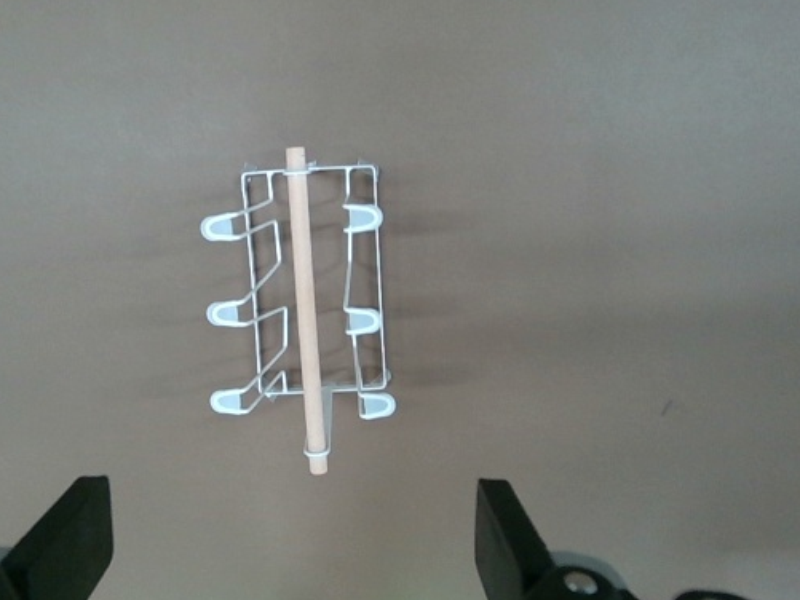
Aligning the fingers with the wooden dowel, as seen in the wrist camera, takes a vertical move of 12.8 cm up.
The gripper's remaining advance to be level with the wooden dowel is 28.9 cm.
